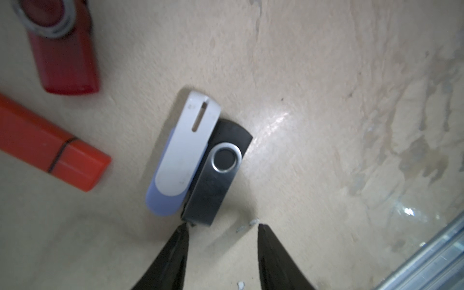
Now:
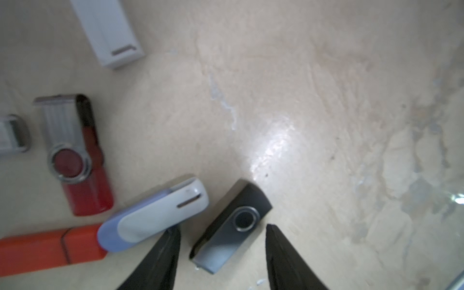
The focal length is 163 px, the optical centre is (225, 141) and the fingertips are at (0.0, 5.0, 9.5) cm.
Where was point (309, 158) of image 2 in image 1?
[328, 89]
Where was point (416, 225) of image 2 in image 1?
[407, 186]
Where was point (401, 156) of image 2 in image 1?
[412, 109]
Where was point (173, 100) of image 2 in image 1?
out of view
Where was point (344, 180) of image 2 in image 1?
[355, 123]
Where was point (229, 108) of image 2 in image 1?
[257, 3]
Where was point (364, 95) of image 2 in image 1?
[395, 29]
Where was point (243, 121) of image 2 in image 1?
[268, 25]
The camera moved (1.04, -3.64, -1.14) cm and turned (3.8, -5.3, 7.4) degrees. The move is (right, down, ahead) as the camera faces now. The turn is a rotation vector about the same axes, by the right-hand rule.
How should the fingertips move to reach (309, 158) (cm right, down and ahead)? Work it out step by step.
In image 1: (328, 89)
Lens distortion: small
Corrected for the turn = (328, 89) rotated by (-3.8, 5.3, -7.4) degrees = (340, 84)
Parallax in y = 84 - 158 = -74 px
Pixels from centre = 84 - 141 = -57 px
Depth = (focal length × move down - pixels from centre × move ahead) / parallax = (163 × (-3.64) - (-57) × (-1.14)) / (-74) = (-593.32 - 64.98) / (-74) = -658.3 / (-74) = 8.9 cm
Right of the camera = (x - centre x) × depth / focal length = (309 - 225) × 8.9 / 163 = 4.6 cm
Down from the camera = (y - centre y) × depth / focal length = (158 - 141) × 8.9 / 163 = 0.9 cm
Offset = (right, down, depth) - fingertips = (4.6, 0.9, 8.9) - (0.0, 5.0, 9.5) = (4.6, -4.1, -0.6) cm
If I closed now, would that point be between the fingertips? no
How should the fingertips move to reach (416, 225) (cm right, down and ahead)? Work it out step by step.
In image 1: (407, 186)
Lens distortion: small
Corrected for the turn = (407, 186) rotated by (-3.8, 5.3, -7.4) degrees = (455, 176)
Parallax in y = 176 - 225 = -49 px
Pixels from centre = 176 - 141 = 35 px
Depth = (focal length × move down - pixels from centre × move ahead) / parallax = (163 × (-3.64) - 35 × (-1.14)) / (-49) = (-593.32 - (-39.9)) / (-49) = -553.42 / (-49) = 11.3 cm
Right of the camera ≈ 13.3 cm
Down from the camera ≈ 5.5 cm
Offset = (right, down, depth) - fingertips = (13.3, 5.5, 11.3) - (0.0, 5.0, 9.5) = (13.3, 0.5, 1.8) cm
If I closed now, would that point be between the fingertips? no
